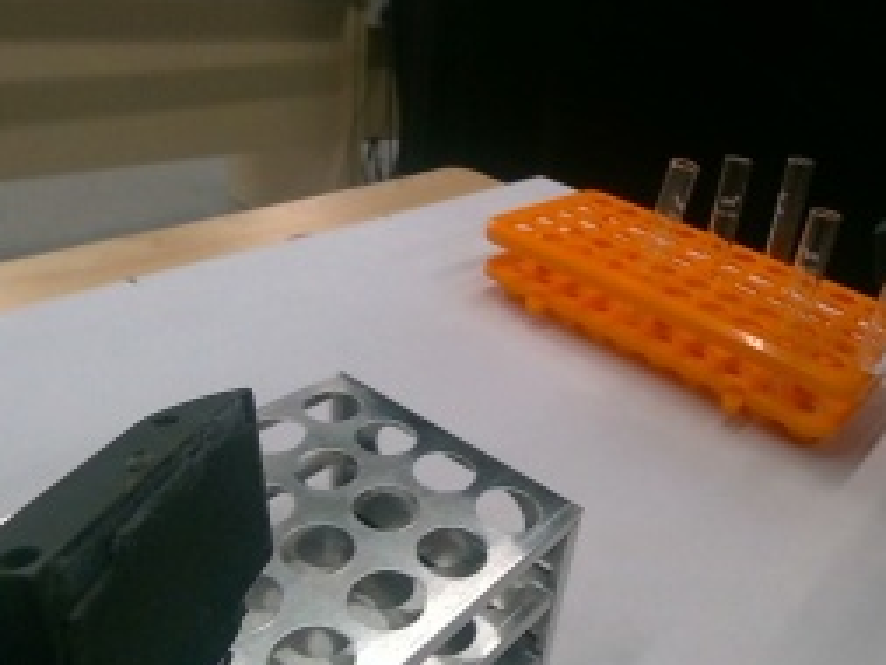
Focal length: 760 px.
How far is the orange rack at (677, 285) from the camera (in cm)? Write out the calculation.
Real size: about 24.0 cm
Opposite edges: (487, 228), (872, 386)
Apparent size = sqrt((872 - 487)^2 + (386 - 228)^2) = 416 px
Depth = focal length * real size / apparent size = 760 * 24.0 / 416 = 43.8 cm
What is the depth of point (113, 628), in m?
0.064
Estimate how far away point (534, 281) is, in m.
0.473
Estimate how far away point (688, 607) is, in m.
0.296
